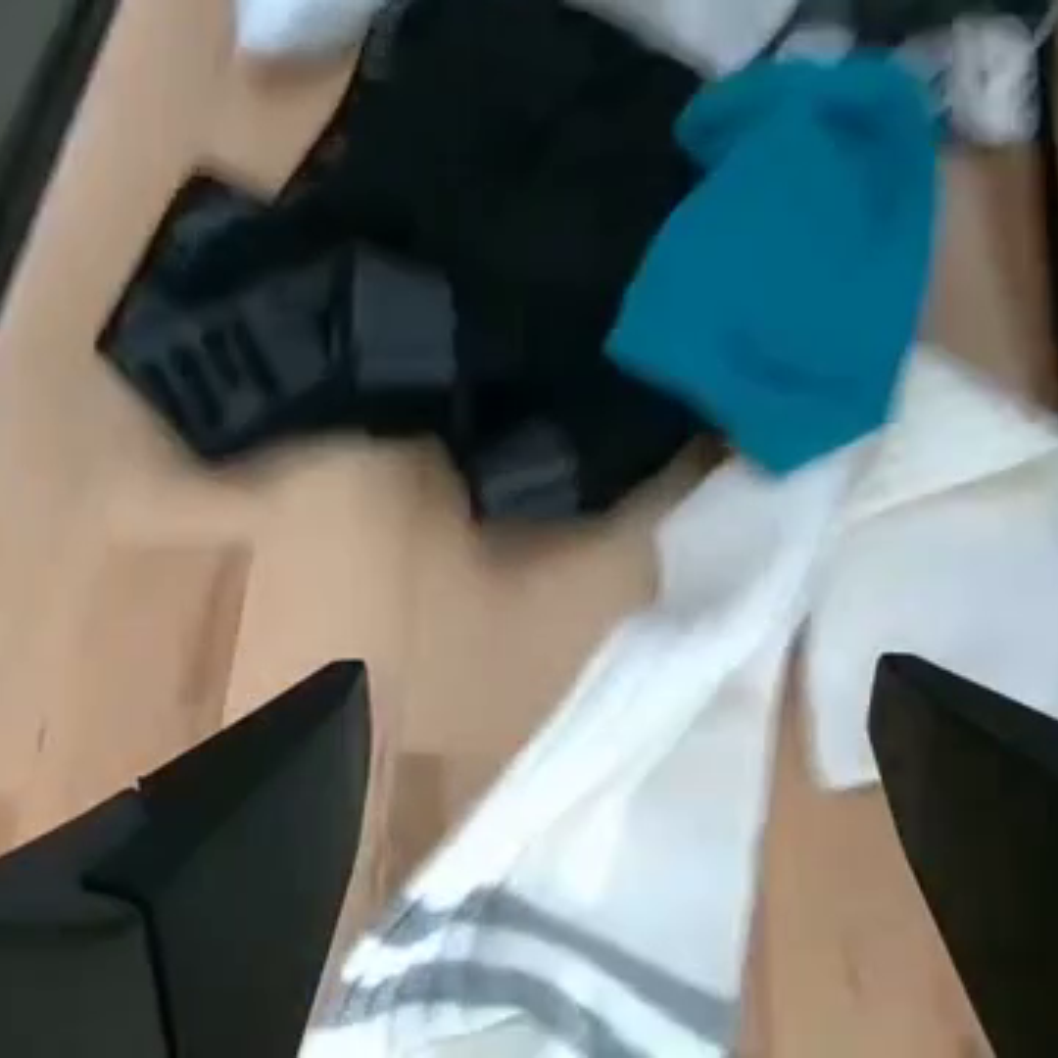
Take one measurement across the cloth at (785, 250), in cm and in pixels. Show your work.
Physical span ≈ 7.0 cm
Edge pixels: (673, 215), (922, 294)
Span in pixels = sqrt((922 - 673)^2 + (294 - 215)^2) = 261 px
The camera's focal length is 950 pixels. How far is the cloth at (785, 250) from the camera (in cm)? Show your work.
Distance = focal length * physical span / span in pixels = 950 * 7.0 / 261 = 25.5 cm
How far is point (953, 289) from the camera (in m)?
0.30
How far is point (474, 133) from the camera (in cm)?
27.3
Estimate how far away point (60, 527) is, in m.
0.27
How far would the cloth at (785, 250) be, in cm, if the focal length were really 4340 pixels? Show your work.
Distance = focal length * physical span / span in pixels = 4340 * 7.0 / 261 = 116.4 cm
